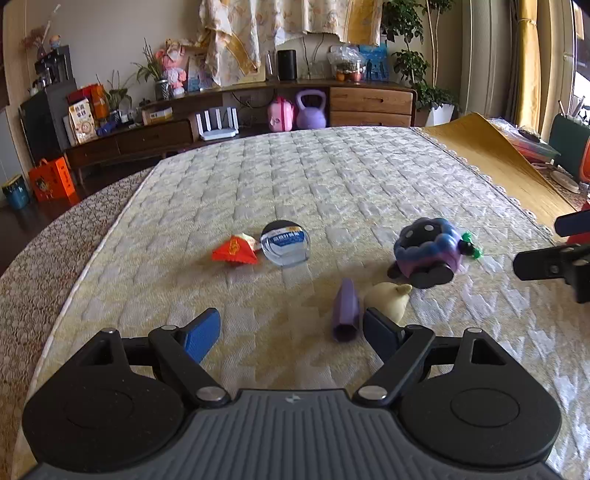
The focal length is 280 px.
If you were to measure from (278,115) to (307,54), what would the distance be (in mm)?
542

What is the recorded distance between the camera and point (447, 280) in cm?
16.3

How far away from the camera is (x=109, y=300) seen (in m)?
0.19

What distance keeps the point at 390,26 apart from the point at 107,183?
83.23 inches

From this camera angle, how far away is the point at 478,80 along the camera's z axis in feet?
3.85

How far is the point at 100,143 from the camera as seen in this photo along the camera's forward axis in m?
1.50

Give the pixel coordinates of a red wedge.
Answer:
(235, 251)

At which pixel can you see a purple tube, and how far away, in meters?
(345, 310), 0.155 meters

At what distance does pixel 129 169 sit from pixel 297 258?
6.491ft

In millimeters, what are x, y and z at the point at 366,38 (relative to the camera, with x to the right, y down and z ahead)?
(449, -1250, 1275)

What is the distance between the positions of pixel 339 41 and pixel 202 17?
2.803 feet

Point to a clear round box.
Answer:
(286, 246)

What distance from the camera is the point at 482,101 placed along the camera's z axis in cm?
123.2

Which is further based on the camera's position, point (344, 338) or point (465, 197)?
point (465, 197)

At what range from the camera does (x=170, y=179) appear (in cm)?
36.7

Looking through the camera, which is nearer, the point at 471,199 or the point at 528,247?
the point at 528,247

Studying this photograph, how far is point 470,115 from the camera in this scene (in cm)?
48.7

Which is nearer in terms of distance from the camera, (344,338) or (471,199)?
(344,338)

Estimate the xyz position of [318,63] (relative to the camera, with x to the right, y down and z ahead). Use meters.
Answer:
(0.176, -1.203, 1.536)

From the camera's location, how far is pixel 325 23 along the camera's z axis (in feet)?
4.01
